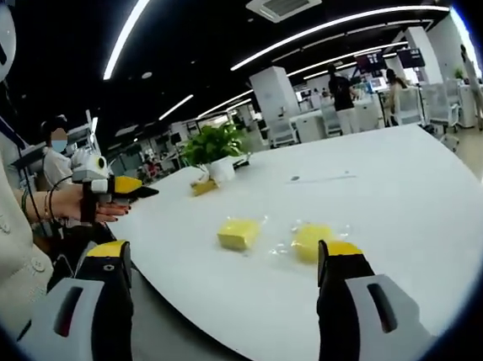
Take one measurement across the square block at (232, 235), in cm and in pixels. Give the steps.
Real size ≈ 10.0 cm
Edge pixels: (217, 235), (258, 235)
Apparent size = 258 − 217 = 41 px
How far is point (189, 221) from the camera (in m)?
0.655
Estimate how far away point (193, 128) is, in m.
5.884
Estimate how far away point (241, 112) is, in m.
5.881
